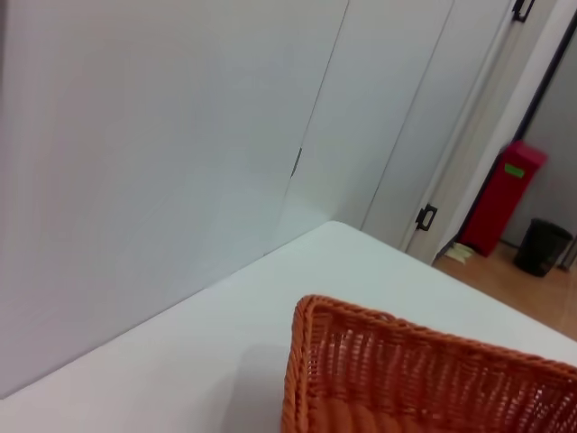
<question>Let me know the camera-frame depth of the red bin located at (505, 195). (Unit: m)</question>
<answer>3.254 meters</answer>
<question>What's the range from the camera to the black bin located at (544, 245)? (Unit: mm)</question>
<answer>3309 millimeters</answer>
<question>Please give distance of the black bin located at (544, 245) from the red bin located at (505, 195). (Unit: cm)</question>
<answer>39.5 centimeters</answer>
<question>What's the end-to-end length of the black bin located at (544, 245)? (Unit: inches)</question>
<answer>13.0 inches</answer>
